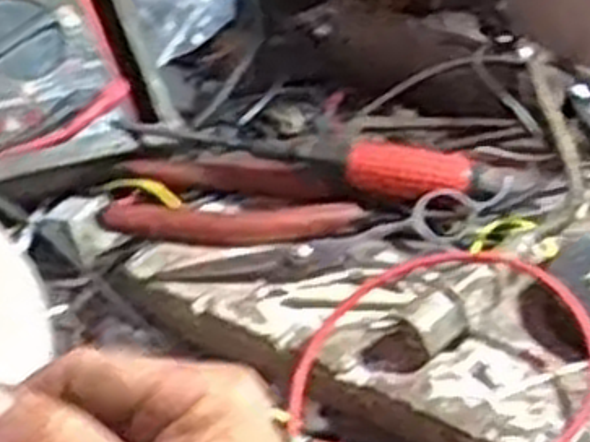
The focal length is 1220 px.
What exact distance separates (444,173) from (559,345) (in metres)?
0.094

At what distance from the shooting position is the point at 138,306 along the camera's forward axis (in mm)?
535

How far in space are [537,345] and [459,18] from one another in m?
0.274

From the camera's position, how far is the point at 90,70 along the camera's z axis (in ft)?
1.965

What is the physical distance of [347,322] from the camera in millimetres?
517

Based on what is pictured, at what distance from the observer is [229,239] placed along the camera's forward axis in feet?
1.828

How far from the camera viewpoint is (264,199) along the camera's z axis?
22.82 inches

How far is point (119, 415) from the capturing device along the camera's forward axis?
0.343m

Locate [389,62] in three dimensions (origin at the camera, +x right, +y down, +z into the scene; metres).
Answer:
(0.050, -0.084, 0.646)

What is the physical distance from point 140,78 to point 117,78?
0.42 inches

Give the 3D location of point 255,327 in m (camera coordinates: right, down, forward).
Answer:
(-0.016, 0.044, 0.511)

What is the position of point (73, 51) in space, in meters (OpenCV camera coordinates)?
(-0.107, -0.083, 0.604)

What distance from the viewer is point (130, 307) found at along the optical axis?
0.536 meters

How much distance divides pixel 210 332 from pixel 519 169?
0.188 m

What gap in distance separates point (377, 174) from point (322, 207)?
0.098 ft

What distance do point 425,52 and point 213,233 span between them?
15.7 centimetres

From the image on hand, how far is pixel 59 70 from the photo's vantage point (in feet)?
1.965

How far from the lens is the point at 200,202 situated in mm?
579
